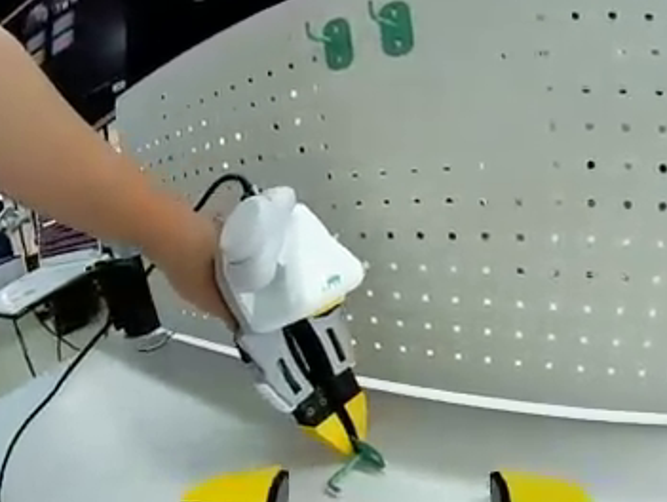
> Report the depth value at the spot at pixel x=261, y=50. No need to be exact.
34 cm
> I need the actual distance from the spot at pixel x=84, y=103 to the spot at pixel x=261, y=50, not the on-screen one. No need to be exact.
52 cm
> Distance of the spot at pixel x=521, y=407 from the lens? No need to be exact.
30 cm
> Could you tell me how far apart the spot at pixel x=662, y=337 and the spot at pixel x=238, y=99 really are? No need to be exact.
42 cm
